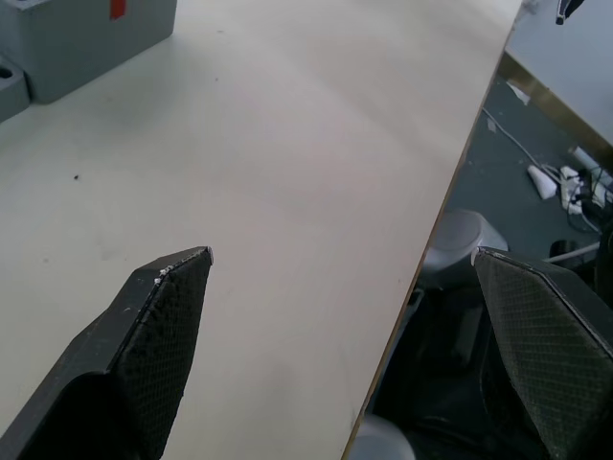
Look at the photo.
<question>Could you figure out which of the point at (373, 132) and the point at (291, 320) is farther away?</question>
<answer>The point at (373, 132)</answer>
<question>Need depth of the point at (2, 281) from the camera. Use metres.</question>
<answer>0.113 metres</answer>
<question>Let me know the depth of the point at (599, 358). Use metres.</question>
<answer>0.059 metres</answer>
